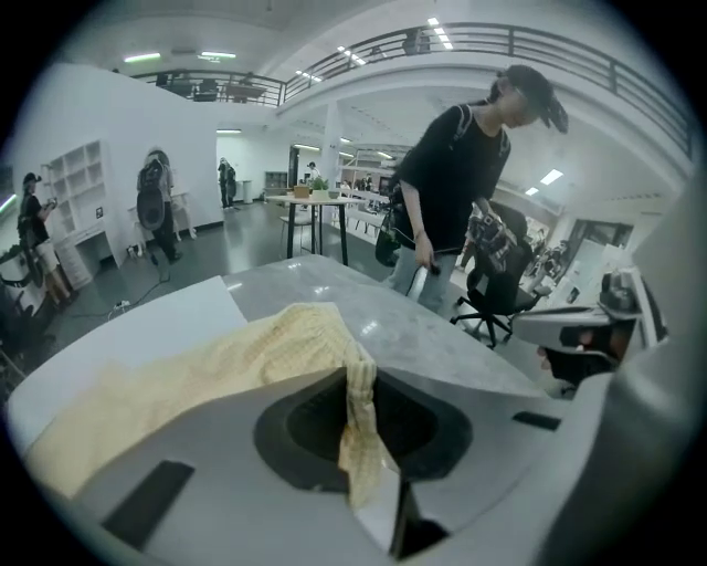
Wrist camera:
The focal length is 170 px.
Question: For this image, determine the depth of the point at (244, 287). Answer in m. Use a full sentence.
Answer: The z-distance from the camera to the point at (244, 287) is 0.27 meters.

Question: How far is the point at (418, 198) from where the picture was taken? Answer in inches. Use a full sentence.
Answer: The point at (418, 198) appears at a camera distance of 21 inches.

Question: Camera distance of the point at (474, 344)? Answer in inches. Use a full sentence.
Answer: Along the camera's viewing axis, the point at (474, 344) is 10 inches out.

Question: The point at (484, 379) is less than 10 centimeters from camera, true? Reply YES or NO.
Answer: NO

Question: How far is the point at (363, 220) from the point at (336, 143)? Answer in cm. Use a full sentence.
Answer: Measured point to point, the point at (363, 220) and the point at (336, 143) are 152 centimeters apart.

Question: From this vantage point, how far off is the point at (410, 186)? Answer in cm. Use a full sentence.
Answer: The z-distance from the camera to the point at (410, 186) is 53 centimeters.

